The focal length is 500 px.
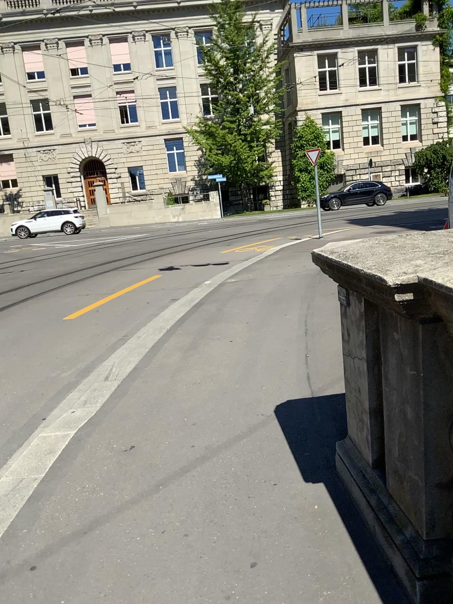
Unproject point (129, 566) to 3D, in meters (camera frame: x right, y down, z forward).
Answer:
(-0.37, 1.01, 1.91)

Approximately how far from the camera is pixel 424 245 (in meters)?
1.71

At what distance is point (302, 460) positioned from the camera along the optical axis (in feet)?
8.20

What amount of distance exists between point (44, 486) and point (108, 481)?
327mm

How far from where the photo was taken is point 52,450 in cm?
318

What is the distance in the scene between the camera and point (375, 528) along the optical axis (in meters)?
1.84

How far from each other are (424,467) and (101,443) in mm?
1972

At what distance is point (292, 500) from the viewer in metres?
2.19

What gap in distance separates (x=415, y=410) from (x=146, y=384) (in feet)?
8.62

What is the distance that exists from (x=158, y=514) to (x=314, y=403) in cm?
129

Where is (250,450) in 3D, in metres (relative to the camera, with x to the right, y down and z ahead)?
(0.12, 0.79, 2.63)

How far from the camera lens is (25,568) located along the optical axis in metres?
1.97

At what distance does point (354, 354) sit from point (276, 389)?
1.62m

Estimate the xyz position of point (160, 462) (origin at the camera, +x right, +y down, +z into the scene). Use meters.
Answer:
(-0.35, 0.85, 2.63)

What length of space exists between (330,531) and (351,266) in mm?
1070

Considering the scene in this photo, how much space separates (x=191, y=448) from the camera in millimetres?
2729

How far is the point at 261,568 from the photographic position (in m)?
1.83

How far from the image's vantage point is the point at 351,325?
76.7 inches
